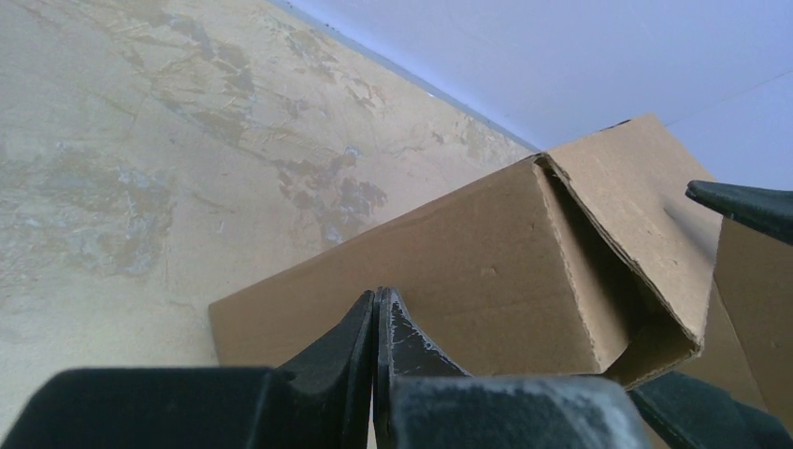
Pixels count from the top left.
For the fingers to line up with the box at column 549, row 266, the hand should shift 4.7 cm to the right.
